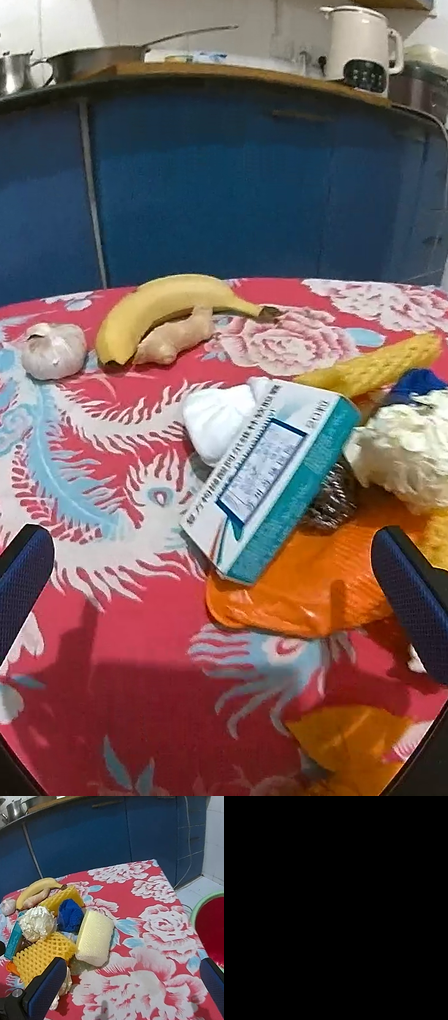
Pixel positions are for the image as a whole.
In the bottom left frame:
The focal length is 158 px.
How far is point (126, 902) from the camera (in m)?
0.325
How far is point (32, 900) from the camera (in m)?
0.351
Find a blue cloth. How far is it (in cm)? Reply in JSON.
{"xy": [70, 915], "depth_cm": 22.7}
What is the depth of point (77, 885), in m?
0.405
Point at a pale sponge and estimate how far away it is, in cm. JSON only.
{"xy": [94, 940], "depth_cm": 21.3}
